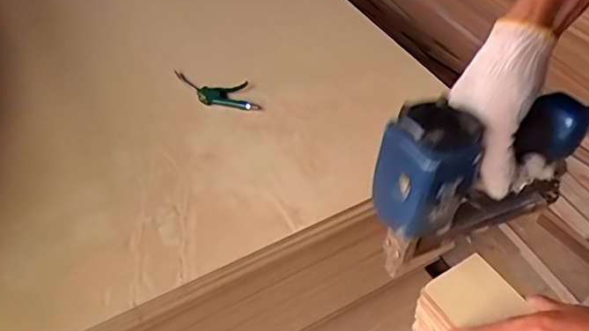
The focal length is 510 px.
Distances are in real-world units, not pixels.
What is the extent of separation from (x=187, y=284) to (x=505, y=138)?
0.671 meters

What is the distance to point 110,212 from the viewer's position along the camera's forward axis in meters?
1.071

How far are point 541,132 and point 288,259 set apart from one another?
676 millimetres

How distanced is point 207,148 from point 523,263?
0.977 meters

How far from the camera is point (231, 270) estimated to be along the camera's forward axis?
0.951 m

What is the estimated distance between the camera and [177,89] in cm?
143.0

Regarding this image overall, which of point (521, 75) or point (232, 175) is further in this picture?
point (232, 175)

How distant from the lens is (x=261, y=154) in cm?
110.2

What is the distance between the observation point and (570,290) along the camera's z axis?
1475 millimetres

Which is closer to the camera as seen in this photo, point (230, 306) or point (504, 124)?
point (504, 124)

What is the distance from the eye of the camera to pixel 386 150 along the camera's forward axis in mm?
398

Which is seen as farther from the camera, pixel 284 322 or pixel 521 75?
pixel 284 322

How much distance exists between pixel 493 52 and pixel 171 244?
27.89 inches

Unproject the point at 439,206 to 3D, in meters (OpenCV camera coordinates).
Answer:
(0.111, 0.031, 0.392)

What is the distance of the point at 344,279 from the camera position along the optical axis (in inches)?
46.41

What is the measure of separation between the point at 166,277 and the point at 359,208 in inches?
15.63

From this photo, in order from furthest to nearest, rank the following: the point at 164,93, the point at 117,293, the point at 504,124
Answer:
the point at 164,93 → the point at 117,293 → the point at 504,124

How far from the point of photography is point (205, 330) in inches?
39.81

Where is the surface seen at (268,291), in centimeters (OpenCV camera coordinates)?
(-5.5, 26.1, 105.6)

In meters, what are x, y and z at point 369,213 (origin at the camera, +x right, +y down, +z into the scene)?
(0.156, 0.100, 1.063)

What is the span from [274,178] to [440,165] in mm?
724

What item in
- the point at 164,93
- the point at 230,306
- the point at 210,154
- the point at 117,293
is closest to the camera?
the point at 117,293

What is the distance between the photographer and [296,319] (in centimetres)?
115.2
